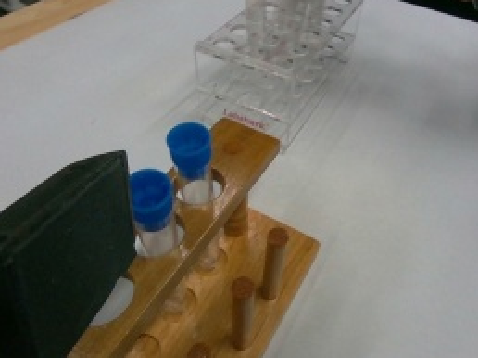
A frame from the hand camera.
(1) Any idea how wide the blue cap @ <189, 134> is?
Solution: 1.5 cm
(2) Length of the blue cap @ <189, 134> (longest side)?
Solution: 2.1 cm
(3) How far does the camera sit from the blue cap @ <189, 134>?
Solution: 15.3 cm
